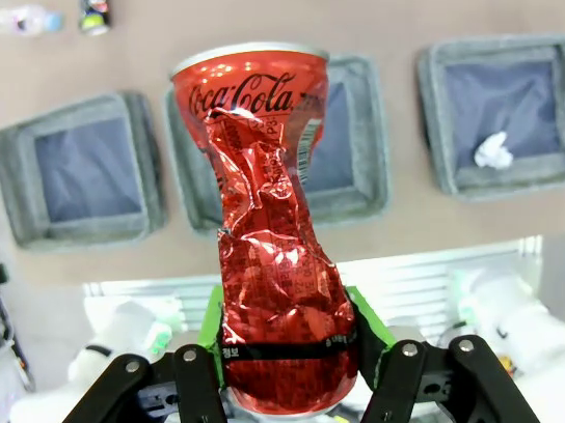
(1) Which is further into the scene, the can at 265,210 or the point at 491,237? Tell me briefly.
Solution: That's the point at 491,237.
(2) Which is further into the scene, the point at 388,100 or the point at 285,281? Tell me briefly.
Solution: That's the point at 388,100.
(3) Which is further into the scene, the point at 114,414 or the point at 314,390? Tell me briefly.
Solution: That's the point at 314,390.
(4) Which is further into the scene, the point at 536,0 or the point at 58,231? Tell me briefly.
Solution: That's the point at 58,231.
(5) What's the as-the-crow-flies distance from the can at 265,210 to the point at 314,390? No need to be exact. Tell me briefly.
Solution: roughly 0.06 metres
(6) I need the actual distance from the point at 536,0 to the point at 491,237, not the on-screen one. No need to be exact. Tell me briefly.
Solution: Estimated: 0.42 metres.
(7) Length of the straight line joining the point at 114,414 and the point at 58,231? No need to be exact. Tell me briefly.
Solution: About 0.65 metres.
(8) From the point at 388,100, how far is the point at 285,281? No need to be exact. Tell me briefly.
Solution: Just about 0.48 metres.
